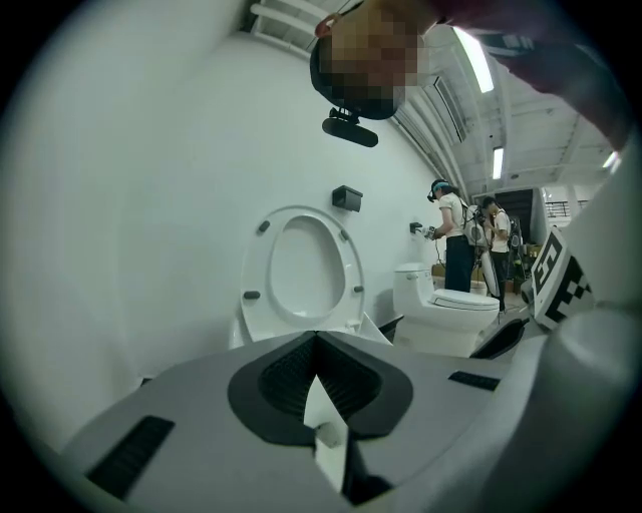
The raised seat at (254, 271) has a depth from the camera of 32.7 cm.
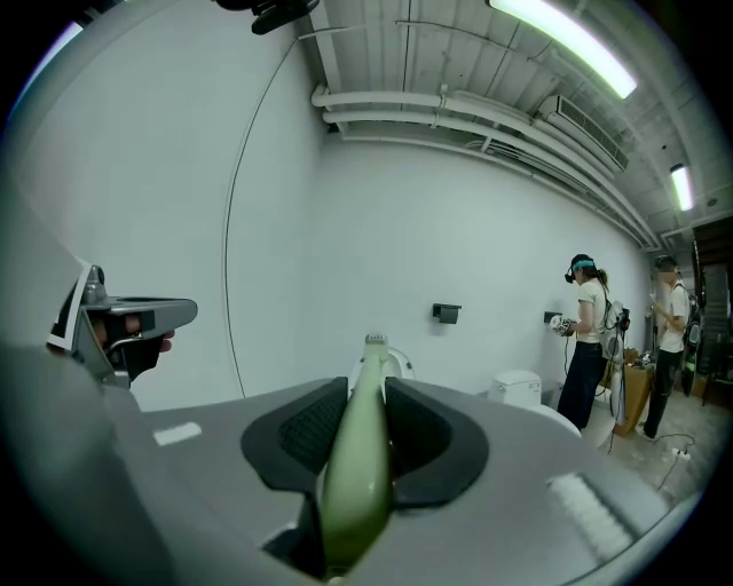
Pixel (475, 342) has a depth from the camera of 111.4 cm.
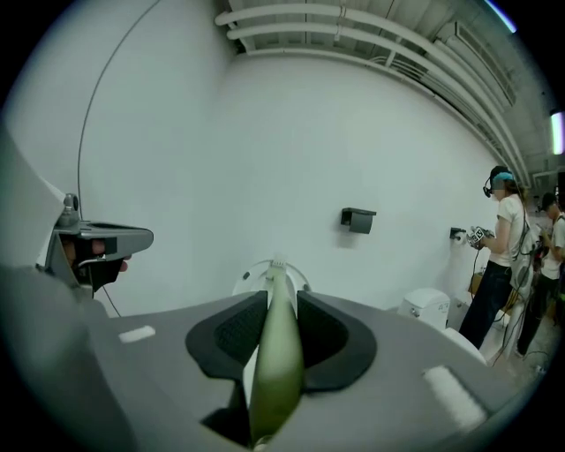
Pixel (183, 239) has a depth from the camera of 81.7 cm.
